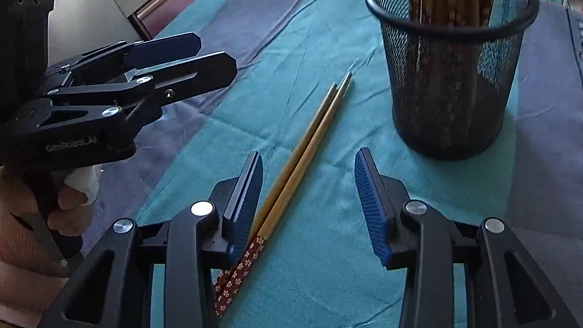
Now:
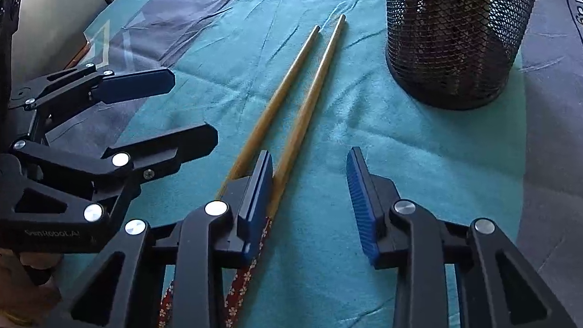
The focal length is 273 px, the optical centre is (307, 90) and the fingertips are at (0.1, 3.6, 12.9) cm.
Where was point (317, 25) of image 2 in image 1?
[335, 81]
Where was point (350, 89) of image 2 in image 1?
[360, 142]
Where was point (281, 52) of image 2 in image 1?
[304, 107]
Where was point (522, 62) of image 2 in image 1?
[517, 110]
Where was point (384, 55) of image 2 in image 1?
[390, 111]
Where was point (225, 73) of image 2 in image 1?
[255, 124]
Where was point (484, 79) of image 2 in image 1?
[472, 135]
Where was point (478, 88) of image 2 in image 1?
[469, 141]
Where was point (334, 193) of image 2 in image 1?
[340, 229]
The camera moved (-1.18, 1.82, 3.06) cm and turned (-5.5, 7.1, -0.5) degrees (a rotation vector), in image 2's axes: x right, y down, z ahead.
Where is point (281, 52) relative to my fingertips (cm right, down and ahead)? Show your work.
In image 1: (304, 107)
Lens distortion: small
With the camera's turn undone = (304, 107) rotated by (5.5, -7.1, 0.5) degrees = (270, 81)
Disparity in y = 81 - 52 = 29 px
Pixels from centre = 81 - 90 = -9 px
Depth = (focal length × move down - pixels from centre × move ahead) / disparity = (273 × 1.82 - (-9) × 3.06) / 29 = (496.86 - (-27.54)) / 29 = 524.4 / 29 = 18.1 cm
Right of the camera = (x - centre x) × depth / focal length = (281 - 307) × 18.1 / 273 = -1.7 cm
Down from the camera = (y - centre y) × depth / focal length = (52 - 90) × 18.1 / 273 = -2.5 cm
Offset = (right, down, depth) - fingertips = (-1.7, -2.5, 18.1) - (0.1, 3.6, 12.9) = (-1.8, -6.1, 5.2) cm
Between the fingers? no
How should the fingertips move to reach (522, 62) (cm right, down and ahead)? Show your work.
In image 1: (517, 110)
Lens distortion: too large to triangulate
Depth ≈ 13.4 cm
Right of the camera ≈ 13.8 cm
Down from the camera ≈ -1.8 cm
Offset = (right, down, depth) - fingertips = (13.8, -1.8, 13.4) - (0.1, 3.6, 12.9) = (13.7, -5.4, 0.5) cm
Between the fingers? no
